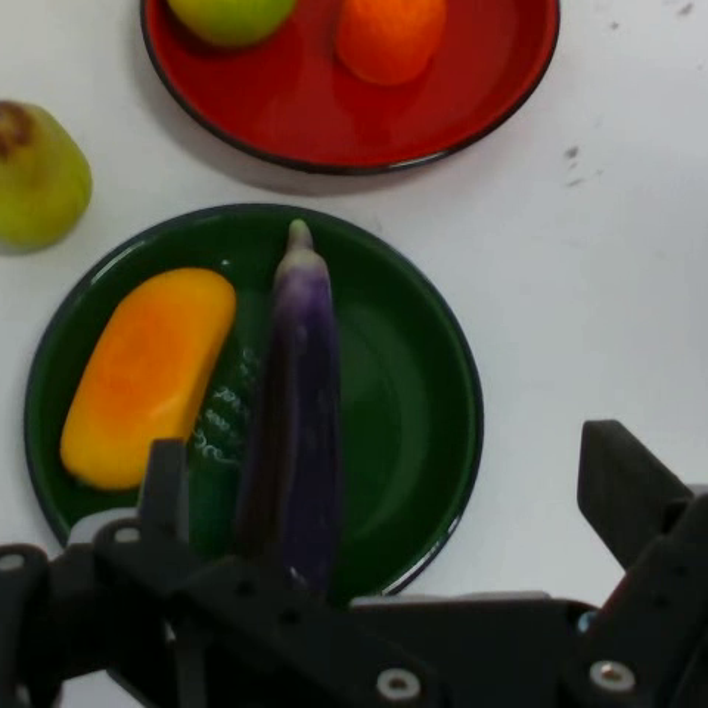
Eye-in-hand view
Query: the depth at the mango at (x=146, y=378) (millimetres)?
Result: approximately 420 mm
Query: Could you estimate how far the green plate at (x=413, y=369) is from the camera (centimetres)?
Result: approximately 45.9 cm
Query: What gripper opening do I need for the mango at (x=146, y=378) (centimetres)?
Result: approximately 5.7 cm
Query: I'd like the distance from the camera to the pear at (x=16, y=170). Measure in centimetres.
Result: approximately 44.3 cm
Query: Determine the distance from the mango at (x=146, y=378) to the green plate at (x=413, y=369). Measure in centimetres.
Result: approximately 13.9 cm
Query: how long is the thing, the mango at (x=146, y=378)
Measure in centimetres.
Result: approximately 11.8 cm
